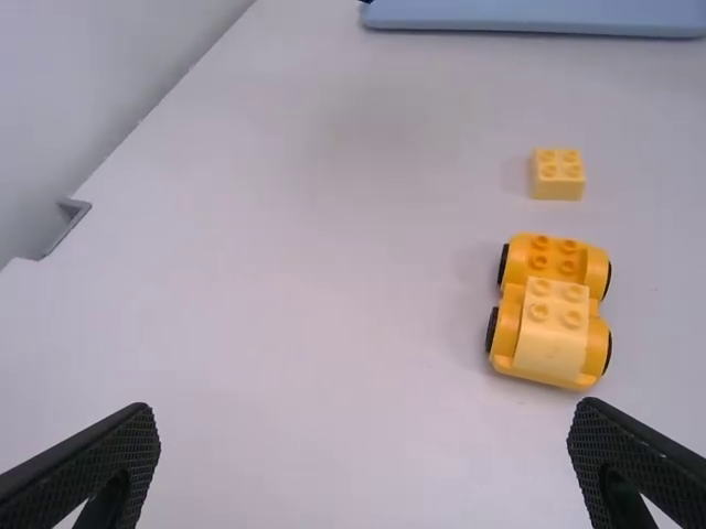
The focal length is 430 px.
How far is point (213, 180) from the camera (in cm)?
37.6
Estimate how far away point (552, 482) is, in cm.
21.0
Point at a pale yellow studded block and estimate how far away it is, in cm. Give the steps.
Location: (557, 168)
Edges: (558, 149), (558, 200)
Apparent size = 200 - 149 = 51 px
Real size ~ 3.9 cm
Depth = focal length * real size / apparent size = 430 * 3.9 / 51 = 32.9 cm
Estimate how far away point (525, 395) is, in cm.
23.6
